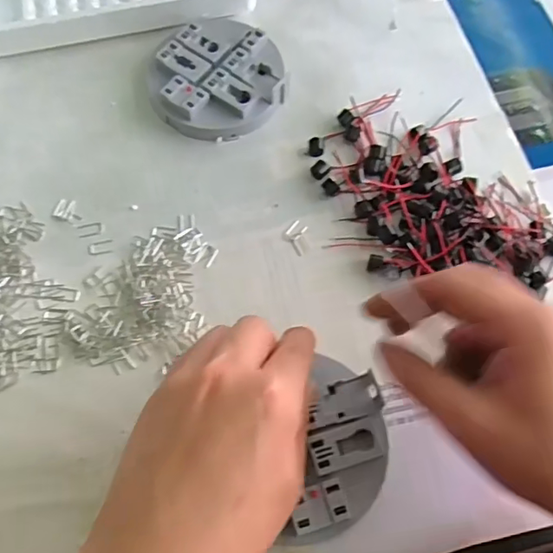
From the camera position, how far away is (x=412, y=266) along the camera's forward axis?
0.346m

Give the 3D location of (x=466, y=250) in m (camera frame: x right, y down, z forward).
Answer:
(0.123, -0.017, 0.349)

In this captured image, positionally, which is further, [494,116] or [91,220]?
[494,116]

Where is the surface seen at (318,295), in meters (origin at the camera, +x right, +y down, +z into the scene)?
(0.027, 0.012, 0.349)

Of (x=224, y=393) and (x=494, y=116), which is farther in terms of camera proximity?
(x=494, y=116)

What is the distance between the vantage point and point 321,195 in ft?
1.239

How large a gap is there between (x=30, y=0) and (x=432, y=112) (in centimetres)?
32.9

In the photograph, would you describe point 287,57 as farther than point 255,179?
Yes

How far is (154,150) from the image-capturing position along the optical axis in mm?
391

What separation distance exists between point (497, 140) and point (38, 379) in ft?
1.171

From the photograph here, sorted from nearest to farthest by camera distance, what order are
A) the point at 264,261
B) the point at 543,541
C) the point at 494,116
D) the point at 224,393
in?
the point at 224,393
the point at 543,541
the point at 264,261
the point at 494,116

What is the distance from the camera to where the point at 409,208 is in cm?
36.5

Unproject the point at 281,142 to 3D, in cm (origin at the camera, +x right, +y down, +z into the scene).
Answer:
(0.4, -9.8, 39.5)

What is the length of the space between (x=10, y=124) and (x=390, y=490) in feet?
1.193

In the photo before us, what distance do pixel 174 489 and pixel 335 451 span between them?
4.37 inches

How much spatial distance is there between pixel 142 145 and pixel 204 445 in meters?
0.253

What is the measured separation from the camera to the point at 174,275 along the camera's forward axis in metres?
0.349

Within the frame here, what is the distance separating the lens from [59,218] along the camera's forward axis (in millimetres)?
370

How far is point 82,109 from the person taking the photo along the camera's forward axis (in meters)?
0.402

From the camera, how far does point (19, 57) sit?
1.379 ft

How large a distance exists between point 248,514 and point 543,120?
14.21 inches

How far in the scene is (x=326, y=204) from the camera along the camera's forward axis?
1.231ft

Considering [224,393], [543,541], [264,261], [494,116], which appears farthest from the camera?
[494,116]
